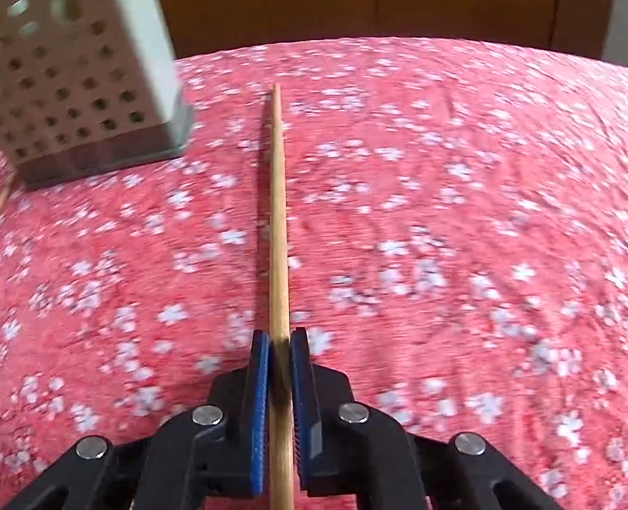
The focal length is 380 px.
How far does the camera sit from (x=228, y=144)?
8.19 inches

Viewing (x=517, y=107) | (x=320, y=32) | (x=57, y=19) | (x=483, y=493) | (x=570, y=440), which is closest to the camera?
(x=483, y=493)

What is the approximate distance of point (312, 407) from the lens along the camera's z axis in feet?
0.25

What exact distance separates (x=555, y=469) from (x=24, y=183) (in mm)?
329

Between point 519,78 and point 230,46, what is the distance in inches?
47.40

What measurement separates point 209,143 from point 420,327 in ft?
0.52

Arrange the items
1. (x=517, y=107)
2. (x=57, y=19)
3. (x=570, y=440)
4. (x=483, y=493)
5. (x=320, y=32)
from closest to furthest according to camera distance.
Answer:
(x=483, y=493) < (x=570, y=440) < (x=57, y=19) < (x=517, y=107) < (x=320, y=32)

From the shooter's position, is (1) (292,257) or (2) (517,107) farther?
(2) (517,107)

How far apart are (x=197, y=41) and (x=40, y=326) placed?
1.31 meters

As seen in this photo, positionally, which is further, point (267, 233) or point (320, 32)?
point (320, 32)

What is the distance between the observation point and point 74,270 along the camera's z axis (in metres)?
0.16

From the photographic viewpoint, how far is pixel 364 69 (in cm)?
25.6

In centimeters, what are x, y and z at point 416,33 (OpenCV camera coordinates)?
(40.5, -82.7, 120.7)

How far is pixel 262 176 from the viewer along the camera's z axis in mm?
189

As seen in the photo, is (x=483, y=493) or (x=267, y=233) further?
(x=267, y=233)

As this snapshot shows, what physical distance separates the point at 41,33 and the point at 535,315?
25.8cm

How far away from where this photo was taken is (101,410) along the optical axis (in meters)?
0.12

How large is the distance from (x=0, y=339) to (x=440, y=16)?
4.960ft

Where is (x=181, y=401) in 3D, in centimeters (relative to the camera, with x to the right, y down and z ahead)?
(-4.6, 5.3, 12.1)

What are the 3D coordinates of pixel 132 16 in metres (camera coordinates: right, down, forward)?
(-0.083, -0.113, 0.135)

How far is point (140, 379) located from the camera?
0.13 metres

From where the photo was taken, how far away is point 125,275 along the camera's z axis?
156 millimetres

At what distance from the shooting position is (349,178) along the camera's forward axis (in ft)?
0.60
